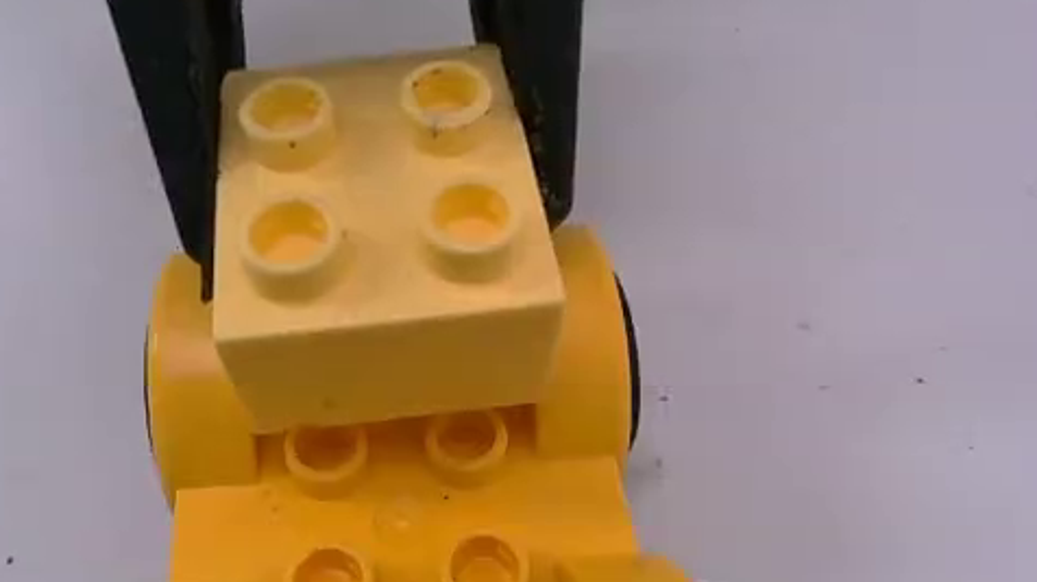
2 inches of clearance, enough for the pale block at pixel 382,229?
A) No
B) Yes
B
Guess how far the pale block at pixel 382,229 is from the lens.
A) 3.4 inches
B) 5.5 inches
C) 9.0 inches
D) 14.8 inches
A
